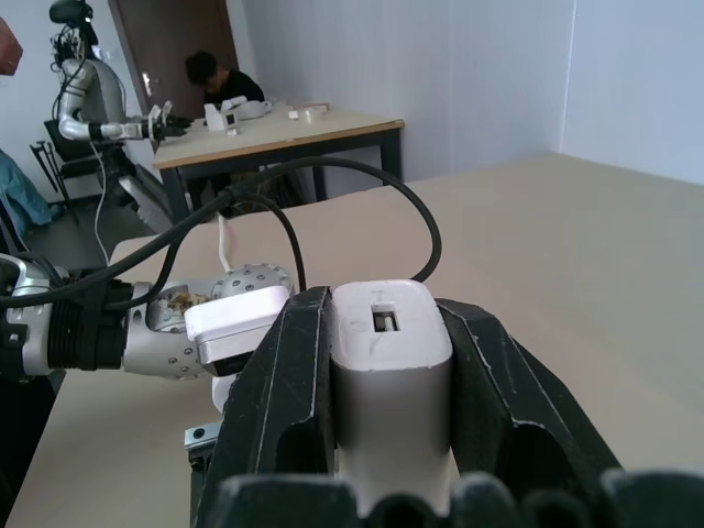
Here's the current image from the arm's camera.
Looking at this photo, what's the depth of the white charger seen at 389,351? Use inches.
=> 3.0 inches
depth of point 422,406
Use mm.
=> 76 millimeters
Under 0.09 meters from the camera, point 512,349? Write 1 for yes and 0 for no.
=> 1
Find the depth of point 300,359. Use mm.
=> 67 millimeters
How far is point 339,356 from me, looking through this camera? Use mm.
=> 77 millimeters
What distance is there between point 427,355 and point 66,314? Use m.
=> 0.258 meters
